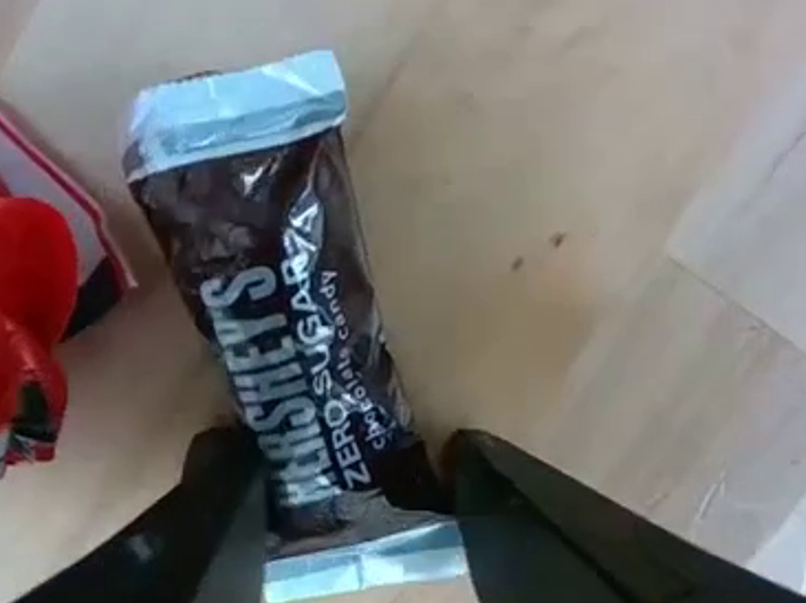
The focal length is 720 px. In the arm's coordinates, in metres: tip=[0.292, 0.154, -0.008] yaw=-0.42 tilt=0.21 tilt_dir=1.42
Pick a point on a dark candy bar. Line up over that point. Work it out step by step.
Dark candy bar: at (282, 311)
Going straight down, the gripper lands at: (381, 471)
Gap right in the picture ≈ -0.013 m
Gap up in the picture ≈ 0.026 m
Picture right, in the arm's axes = (cos(yaw), sin(yaw)) = (cos(-0.42), sin(-0.42)) = (0.913, -0.408)
Picture up, in the arm's axes = (-sin(yaw), cos(yaw)) = (0.408, 0.913)
Move = gap right × picture right + gap up × picture up = -0.013 × (0.913, -0.408) + 0.026 × (0.408, 0.913) = (-0.001, 0.029) m
Goal = tip + move = (0.292, 0.154) + (-0.001, 0.029) = (0.291, 0.183) m
Length of the move = √((-0.001)² + 0.029²) = 0.029 m
Lined up before the move (within 0.02 m)? 0.029 ≥ 0.02, so no
